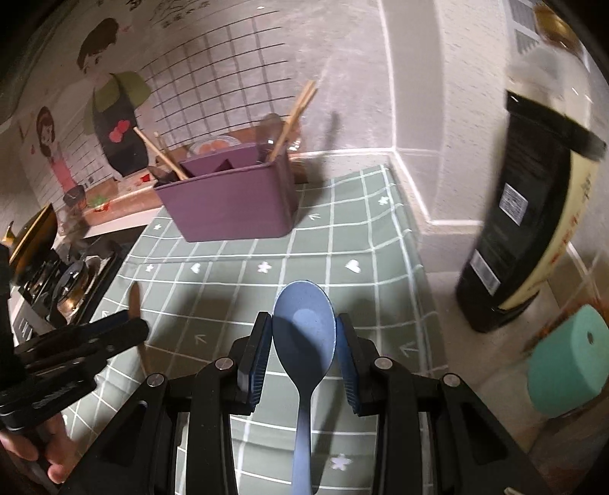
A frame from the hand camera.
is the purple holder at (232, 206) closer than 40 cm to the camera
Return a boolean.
True
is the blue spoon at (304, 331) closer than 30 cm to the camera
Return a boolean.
True
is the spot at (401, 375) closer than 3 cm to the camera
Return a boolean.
False
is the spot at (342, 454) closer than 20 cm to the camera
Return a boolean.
True
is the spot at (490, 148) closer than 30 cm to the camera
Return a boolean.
True
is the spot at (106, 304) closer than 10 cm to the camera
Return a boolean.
False
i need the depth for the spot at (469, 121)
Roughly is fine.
12 cm
